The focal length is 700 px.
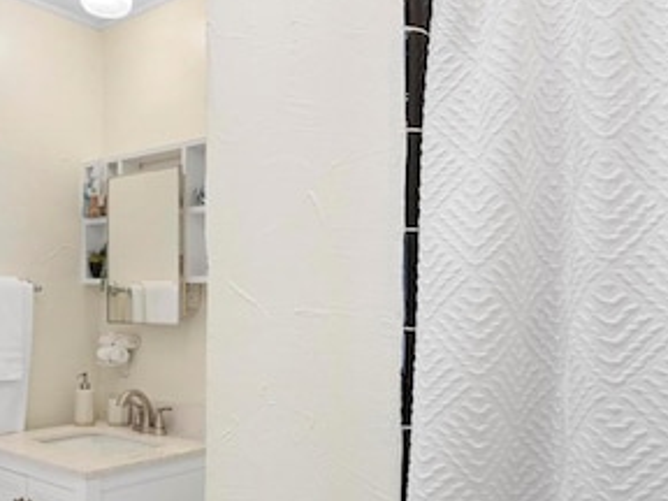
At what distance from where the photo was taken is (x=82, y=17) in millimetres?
2573

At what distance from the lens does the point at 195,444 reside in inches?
83.3

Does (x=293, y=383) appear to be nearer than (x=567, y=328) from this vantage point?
No

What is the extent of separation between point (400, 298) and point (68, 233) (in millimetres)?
2071

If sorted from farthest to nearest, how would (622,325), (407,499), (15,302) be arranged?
1. (15,302)
2. (407,499)
3. (622,325)

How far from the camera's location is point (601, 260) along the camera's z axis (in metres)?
0.54

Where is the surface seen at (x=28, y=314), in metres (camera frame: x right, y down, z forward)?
(-1.02, 0.21, 2.20)

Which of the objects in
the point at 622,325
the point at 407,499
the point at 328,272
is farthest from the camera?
the point at 328,272

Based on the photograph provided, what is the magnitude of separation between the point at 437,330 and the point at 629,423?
6.0 inches

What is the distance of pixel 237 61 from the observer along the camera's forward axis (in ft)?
2.72

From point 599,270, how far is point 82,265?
2.27 m

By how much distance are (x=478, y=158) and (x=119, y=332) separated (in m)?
2.13

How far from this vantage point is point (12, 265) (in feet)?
7.44

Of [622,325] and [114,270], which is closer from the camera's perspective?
[622,325]

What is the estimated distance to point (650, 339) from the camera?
51cm

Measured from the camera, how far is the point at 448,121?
0.62 meters

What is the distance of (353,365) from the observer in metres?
0.70

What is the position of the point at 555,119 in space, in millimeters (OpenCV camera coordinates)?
(170, -99, 594)

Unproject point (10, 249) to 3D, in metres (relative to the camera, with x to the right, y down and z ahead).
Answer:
(-1.10, 0.00, 2.27)

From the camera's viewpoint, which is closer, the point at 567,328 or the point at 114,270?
the point at 567,328

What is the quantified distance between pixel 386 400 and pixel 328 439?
0.27 ft

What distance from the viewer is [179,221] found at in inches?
88.8

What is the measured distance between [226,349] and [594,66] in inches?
18.4
